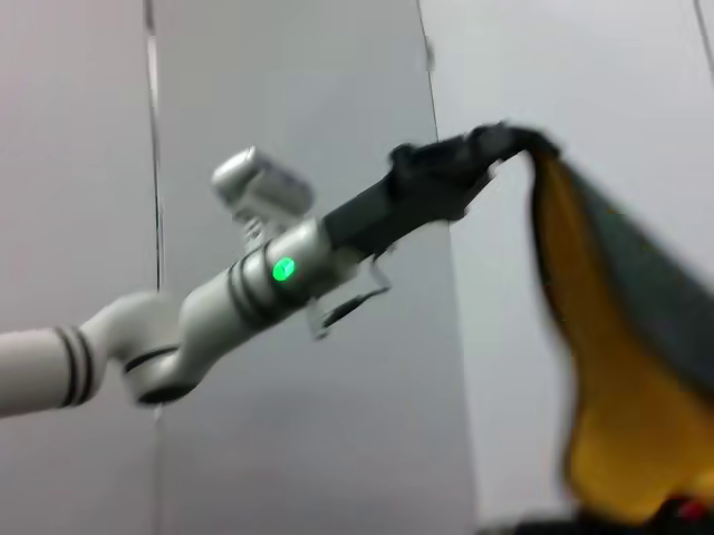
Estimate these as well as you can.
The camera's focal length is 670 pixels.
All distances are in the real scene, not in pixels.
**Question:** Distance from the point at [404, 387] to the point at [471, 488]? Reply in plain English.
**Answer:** That's roughly 0.146 meters.

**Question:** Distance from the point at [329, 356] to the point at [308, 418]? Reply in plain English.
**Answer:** That's roughly 0.077 meters.

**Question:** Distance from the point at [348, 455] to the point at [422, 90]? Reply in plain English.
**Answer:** That's roughly 0.537 meters.

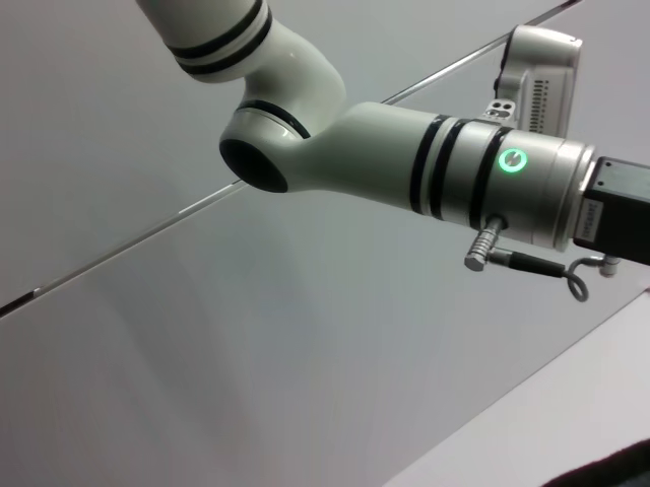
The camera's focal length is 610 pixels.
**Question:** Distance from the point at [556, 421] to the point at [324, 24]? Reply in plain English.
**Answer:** That's roughly 0.488 meters.

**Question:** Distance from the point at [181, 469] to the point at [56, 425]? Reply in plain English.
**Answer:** That's roughly 0.124 meters.

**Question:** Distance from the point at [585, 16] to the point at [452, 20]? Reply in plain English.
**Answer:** That's roughly 0.162 meters.

